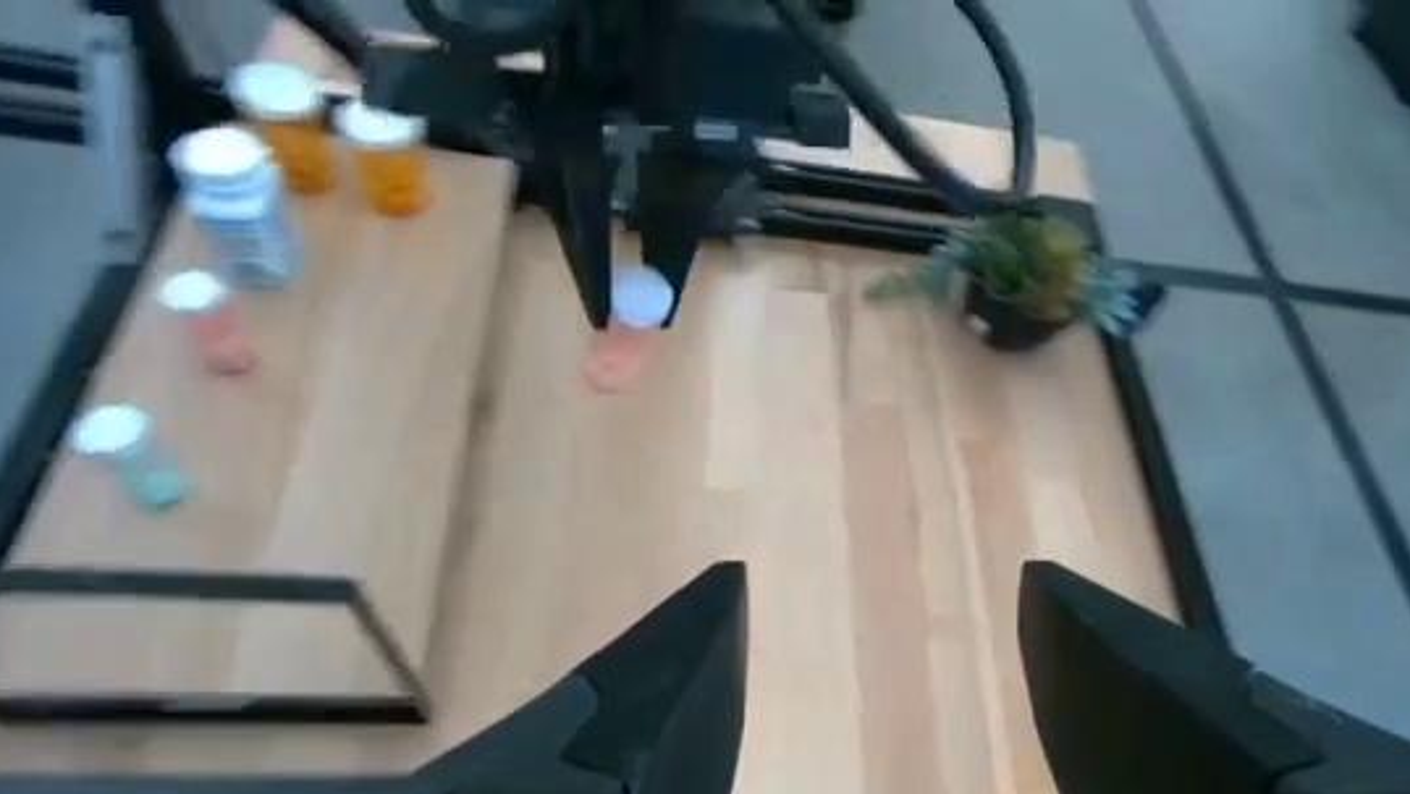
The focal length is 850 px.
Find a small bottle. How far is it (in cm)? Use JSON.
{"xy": [192, 292], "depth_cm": 44.4}
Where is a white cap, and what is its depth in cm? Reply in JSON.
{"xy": [111, 431], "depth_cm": 39.2}
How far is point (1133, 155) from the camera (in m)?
2.58
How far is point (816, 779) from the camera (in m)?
0.49
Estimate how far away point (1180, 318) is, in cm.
218.4
